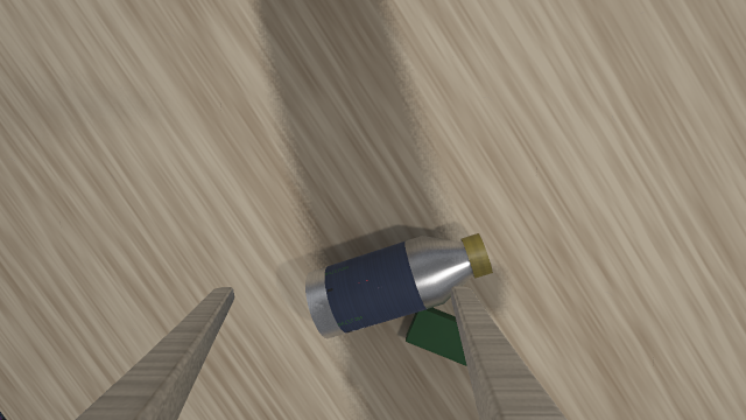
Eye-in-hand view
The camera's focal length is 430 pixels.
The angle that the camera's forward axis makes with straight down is 10°.
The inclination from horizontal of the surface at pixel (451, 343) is 0°.
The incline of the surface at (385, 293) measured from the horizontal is 3°.
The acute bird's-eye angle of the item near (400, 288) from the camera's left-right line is 20°.
